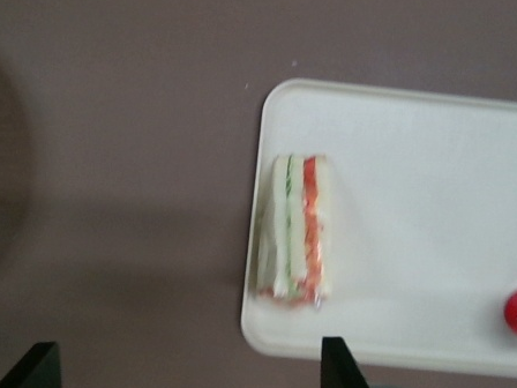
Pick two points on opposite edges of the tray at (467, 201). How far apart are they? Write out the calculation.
Actual span ≈ 27.3 cm
Opposite edges: (425, 368), (452, 96)
Span in the image = sqrt((452 - 425)^2 + (368 - 96)^2) = 273 px
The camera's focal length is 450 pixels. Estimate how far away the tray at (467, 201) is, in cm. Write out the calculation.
Depth = focal length * actual span / span in the image = 450 * 27.3 / 273 = 45.0 cm
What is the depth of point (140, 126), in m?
0.43
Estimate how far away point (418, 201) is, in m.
0.44
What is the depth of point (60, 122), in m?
0.43
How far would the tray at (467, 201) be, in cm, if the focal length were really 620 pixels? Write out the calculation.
Depth = focal length * actual span / span in the image = 620 * 27.3 / 273 = 62.0 cm
